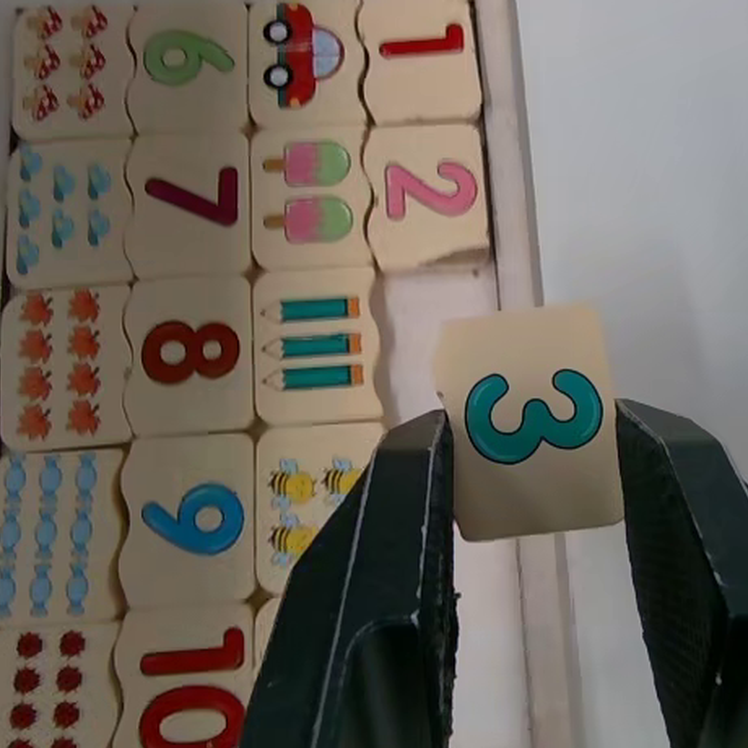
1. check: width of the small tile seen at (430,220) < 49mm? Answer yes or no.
Yes
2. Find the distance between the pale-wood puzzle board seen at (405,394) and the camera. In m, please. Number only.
0.144
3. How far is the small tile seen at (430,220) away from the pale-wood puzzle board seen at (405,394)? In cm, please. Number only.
4.1
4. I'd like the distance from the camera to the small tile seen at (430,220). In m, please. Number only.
0.149
